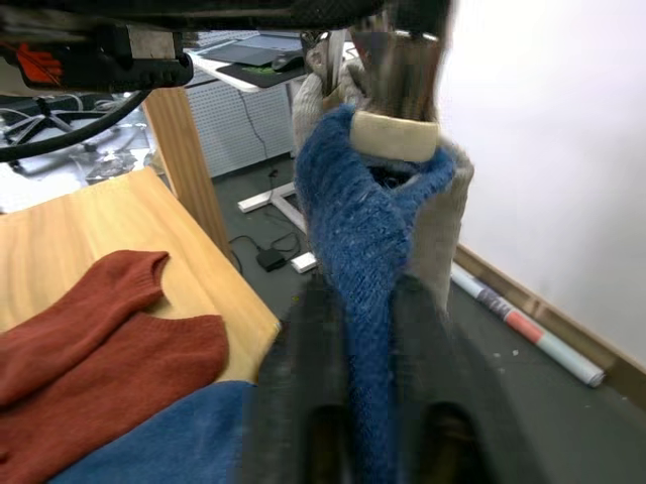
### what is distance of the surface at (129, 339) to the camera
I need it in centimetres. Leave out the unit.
30.2

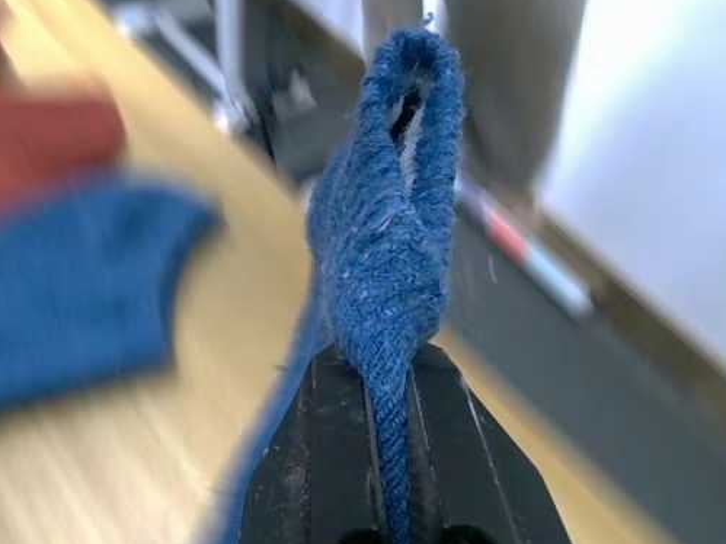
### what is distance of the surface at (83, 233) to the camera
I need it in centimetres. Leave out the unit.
22.8

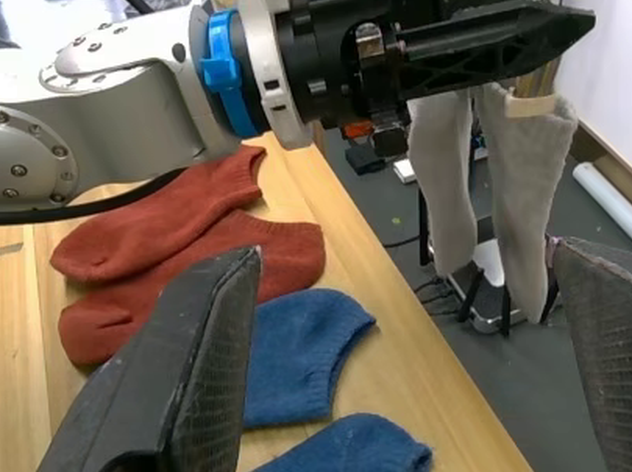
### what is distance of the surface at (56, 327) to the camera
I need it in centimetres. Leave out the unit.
44.4

